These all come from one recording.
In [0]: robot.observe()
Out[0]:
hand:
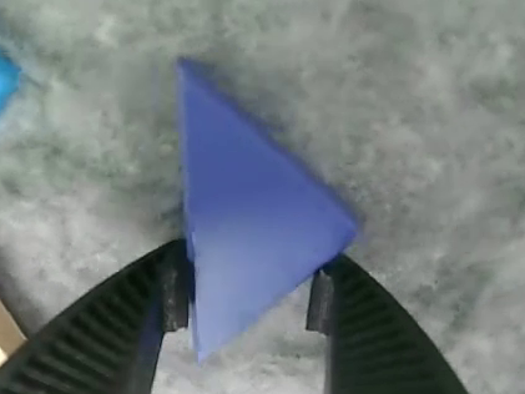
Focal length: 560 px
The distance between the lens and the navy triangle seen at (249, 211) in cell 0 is 4.2in.
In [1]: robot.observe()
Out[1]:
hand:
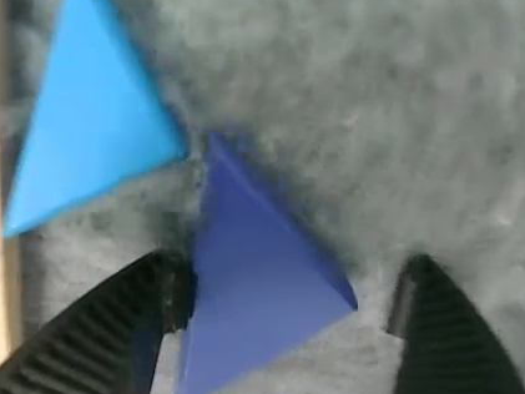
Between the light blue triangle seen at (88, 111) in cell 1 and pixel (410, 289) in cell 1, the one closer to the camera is the light blue triangle seen at (88, 111) in cell 1.
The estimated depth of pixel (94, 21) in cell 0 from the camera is 3.7in.
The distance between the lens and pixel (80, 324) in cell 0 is 3.7in.
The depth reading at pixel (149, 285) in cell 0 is 4.2in.
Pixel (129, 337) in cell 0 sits 3.7in from the camera.
